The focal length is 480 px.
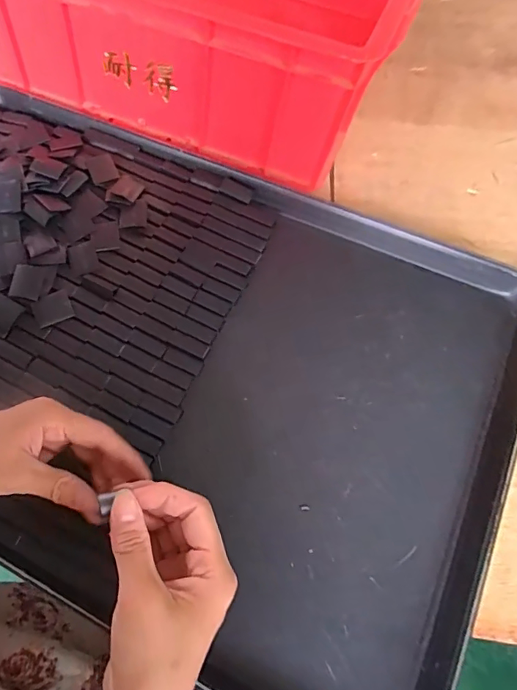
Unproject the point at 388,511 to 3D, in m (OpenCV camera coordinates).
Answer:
(0.089, 0.124, 0.381)

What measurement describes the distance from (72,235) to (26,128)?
0.530 feet

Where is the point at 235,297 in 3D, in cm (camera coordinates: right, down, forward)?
(-2.6, -4.1, 43.0)

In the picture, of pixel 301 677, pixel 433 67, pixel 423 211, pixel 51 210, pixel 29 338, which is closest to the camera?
pixel 301 677

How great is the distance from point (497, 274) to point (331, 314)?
14.4cm

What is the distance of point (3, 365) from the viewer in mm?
367

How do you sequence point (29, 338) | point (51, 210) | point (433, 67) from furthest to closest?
point (433, 67)
point (51, 210)
point (29, 338)

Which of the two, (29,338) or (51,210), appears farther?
(51,210)

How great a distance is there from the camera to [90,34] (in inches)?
16.95

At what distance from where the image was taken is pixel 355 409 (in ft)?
1.358

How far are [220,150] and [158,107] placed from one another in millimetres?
76

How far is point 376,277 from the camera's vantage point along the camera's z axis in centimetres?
47.2

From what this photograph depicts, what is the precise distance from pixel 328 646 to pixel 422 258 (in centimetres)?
33.0

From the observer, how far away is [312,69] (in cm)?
39.8

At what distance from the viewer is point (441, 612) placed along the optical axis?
0.353 m

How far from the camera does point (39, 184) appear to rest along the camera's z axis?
1.425 feet

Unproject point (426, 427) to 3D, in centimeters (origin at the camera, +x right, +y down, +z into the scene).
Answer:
(12.4, 6.6, 41.7)

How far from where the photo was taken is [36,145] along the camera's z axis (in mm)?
470

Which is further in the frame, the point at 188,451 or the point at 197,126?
the point at 197,126

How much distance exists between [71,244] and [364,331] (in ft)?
0.900

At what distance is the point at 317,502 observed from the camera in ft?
1.234

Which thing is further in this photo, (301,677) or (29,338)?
(29,338)

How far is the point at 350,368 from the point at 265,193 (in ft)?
0.608
